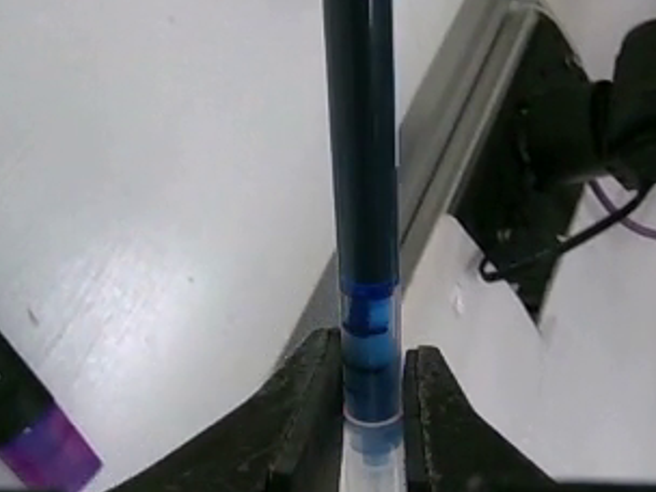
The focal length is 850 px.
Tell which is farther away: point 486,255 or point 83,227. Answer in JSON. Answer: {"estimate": "point 486,255"}
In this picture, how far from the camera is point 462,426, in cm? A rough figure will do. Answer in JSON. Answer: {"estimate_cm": 10}
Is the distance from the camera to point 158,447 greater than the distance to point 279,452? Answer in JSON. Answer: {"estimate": true}
